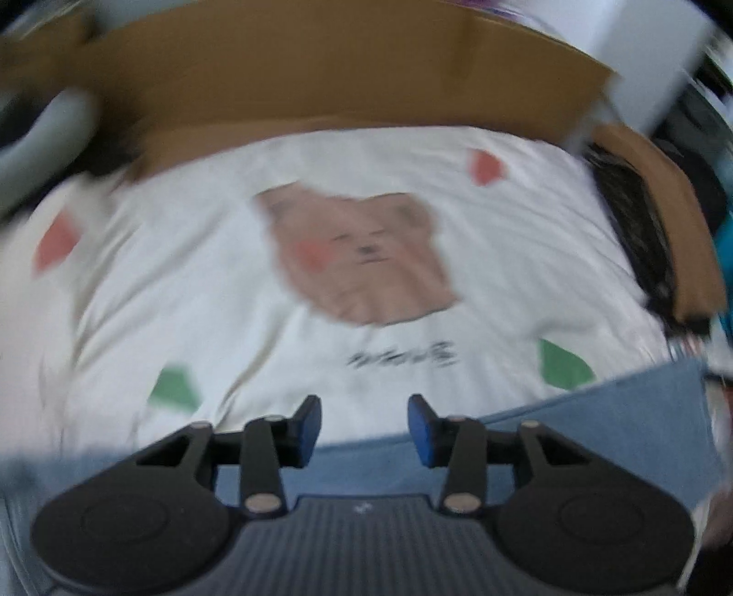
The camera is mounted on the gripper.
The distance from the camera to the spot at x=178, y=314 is 247 millimetres.
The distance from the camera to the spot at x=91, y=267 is 236 millimetres.
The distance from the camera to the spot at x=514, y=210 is 341 millimetres.
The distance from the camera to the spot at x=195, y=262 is 259 millimetres.
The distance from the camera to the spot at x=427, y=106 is 384 millimetres.
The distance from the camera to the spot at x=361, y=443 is 219 millimetres.
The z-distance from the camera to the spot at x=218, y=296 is 256 millimetres.
